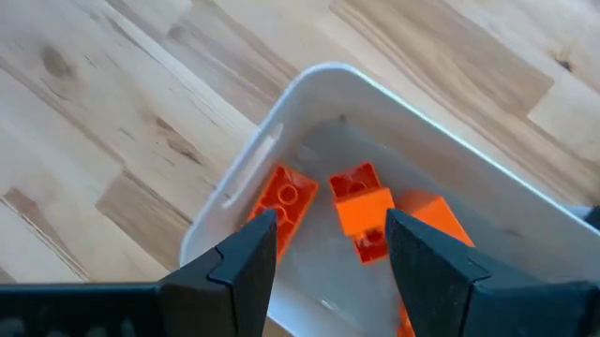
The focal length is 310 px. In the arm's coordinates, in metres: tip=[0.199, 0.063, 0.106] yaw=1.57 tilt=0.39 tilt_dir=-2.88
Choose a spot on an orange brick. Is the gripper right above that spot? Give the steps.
Orange brick: pixel (361, 209)
Spot straight below the gripper: (336, 204)
Offset right in the image ≈ 0.014 m
Offset up in the image ≈ -0.003 m
Image right, in the arm's axes = (cos(yaw), sin(yaw)) = (cos(1.57), sin(1.57)) = (0.001, 1.000)
Image up, in the arm's axes = (-sin(yaw), cos(yaw)) = (-1.000, 0.001)
Move = offset right × image right + offset up × image up = 0.014 × (0.001, 1.000) + (-0.003) × (-1.000, 0.001) = (0.003, 0.014) m
Target = tip + move = (0.199, 0.063) + (0.003, 0.014) = (0.202, 0.077) m
Length of the move = √(0.003² + 0.014²) = 0.014 m
Lined up (within 0.02 m)? 0.014 < 0.02, so yes
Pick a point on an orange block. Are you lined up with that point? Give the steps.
Orange block: pixel (288, 193)
Spot straight below the gripper: (336, 204)
Offset right in the image ≈ -0.033 m
Offset up in the image ≈ 0.004 m
Image right, in the arm's axes = (cos(yaw), sin(yaw)) = (cos(1.57), sin(1.57)) = (0.001, 1.000)
Image up, in the arm's axes = (-sin(yaw), cos(yaw)) = (-1.000, 0.001)
Move = offset right × image right + offset up × image up = -0.033 × (0.001, 1.000) + 0.004 × (-1.000, 0.001) = (-0.004, -0.033) m
Target = tip + move = (0.199, 0.063) + (-0.004, -0.033) = (0.195, 0.030) m
Length of the move = √((-0.004)² + (-0.033)²) = 0.033 m
Lined up (within 0.02 m)? 0.033 ≥ 0.02, so no
